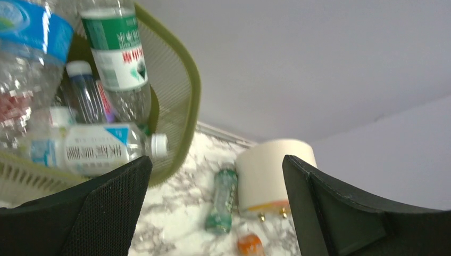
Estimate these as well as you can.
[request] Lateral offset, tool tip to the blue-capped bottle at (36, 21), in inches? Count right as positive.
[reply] -6.5
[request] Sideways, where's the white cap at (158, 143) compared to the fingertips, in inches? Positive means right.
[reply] -3.0
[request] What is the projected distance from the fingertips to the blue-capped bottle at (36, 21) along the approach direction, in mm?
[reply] 129
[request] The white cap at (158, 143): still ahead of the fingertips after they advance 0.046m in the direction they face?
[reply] Yes
